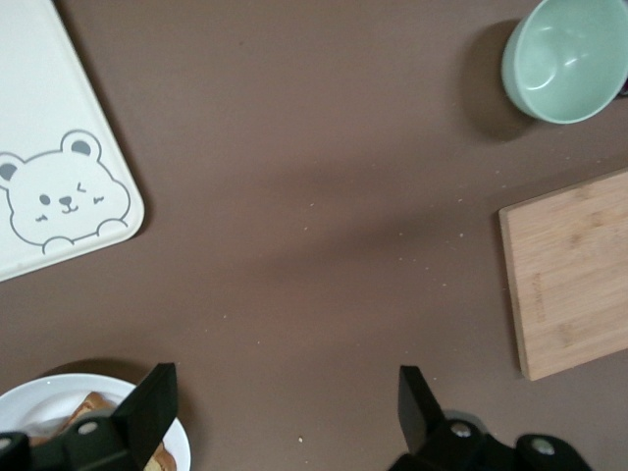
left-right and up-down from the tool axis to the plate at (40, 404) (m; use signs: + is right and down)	-0.286, 0.149
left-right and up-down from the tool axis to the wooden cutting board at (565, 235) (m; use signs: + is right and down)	0.305, -0.029
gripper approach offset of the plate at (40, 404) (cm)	23.1
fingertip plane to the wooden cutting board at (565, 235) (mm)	279
